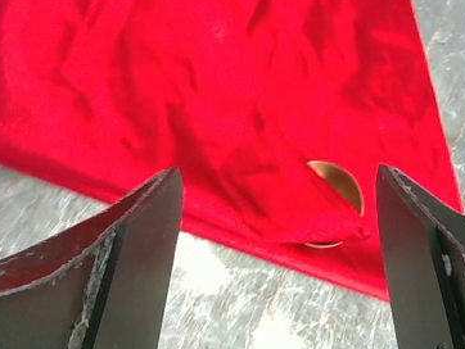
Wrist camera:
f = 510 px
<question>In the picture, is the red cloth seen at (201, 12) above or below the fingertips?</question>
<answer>In the picture, the red cloth seen at (201, 12) is above the fingertips.</answer>
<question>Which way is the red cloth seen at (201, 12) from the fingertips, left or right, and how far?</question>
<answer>From here, 4.1 cm left.</answer>
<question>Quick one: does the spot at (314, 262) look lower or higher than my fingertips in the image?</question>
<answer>In the image, the spot at (314, 262) appears lower than the fingertips.</answer>
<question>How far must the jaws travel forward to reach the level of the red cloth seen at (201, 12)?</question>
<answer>12.7 cm ahead.</answer>
